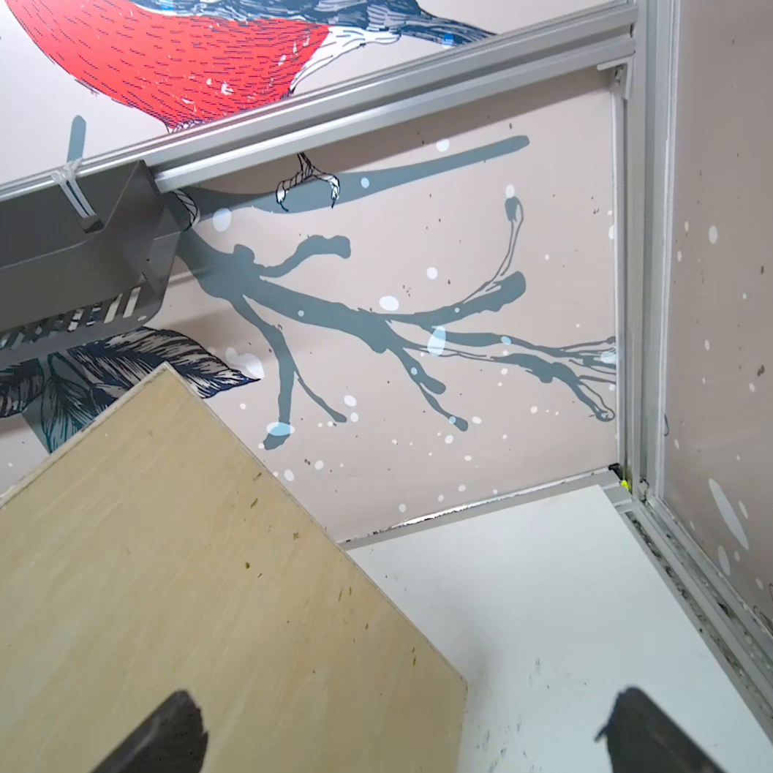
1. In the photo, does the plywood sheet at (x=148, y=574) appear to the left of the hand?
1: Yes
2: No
1
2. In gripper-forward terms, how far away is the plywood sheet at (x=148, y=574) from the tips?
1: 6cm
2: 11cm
2
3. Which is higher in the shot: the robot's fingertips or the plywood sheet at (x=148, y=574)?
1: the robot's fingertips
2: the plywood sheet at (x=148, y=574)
2
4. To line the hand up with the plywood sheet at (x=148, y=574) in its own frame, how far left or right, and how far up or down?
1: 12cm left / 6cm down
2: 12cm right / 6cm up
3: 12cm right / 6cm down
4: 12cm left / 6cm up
1
